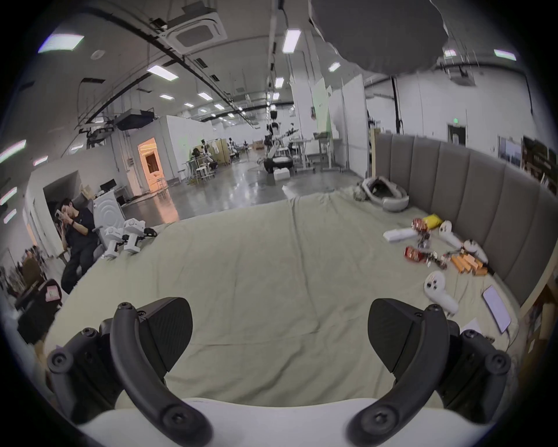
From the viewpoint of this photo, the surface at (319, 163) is 432.9cm away.
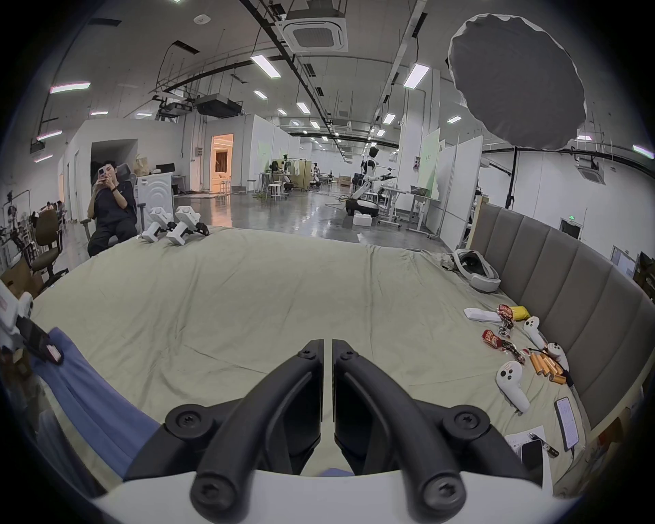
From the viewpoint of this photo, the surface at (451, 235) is 262.5cm away.
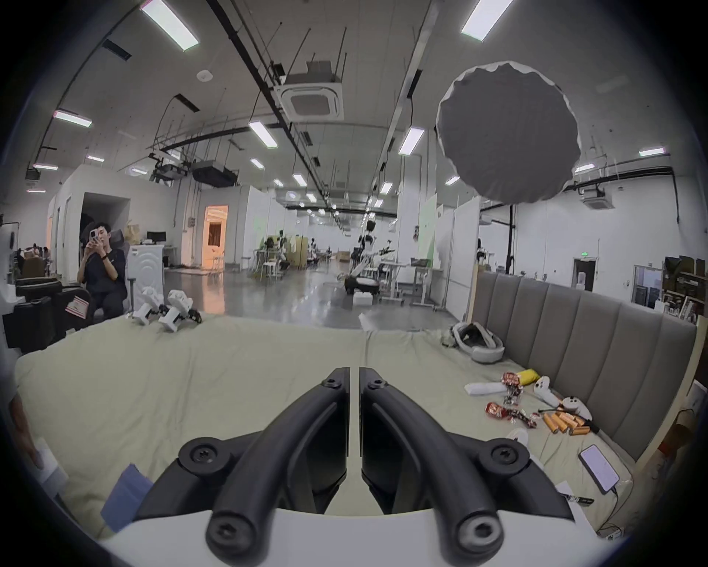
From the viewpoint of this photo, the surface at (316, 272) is 675.5cm away.
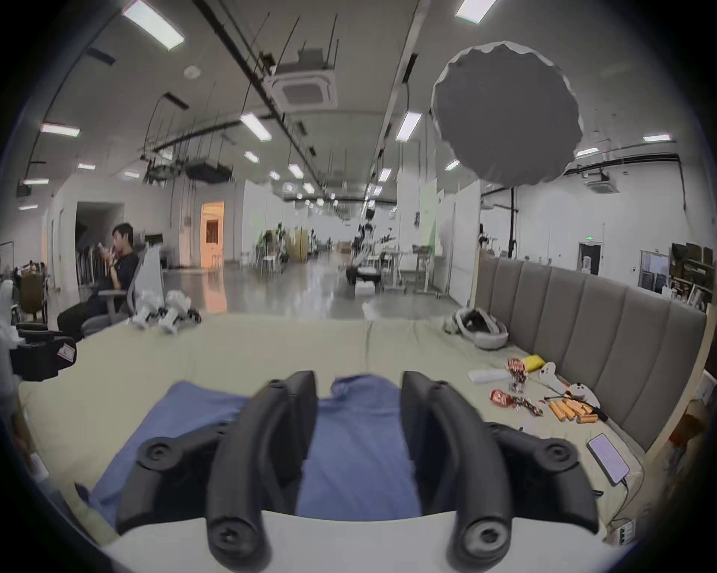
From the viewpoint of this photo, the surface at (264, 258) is 541.1cm away.
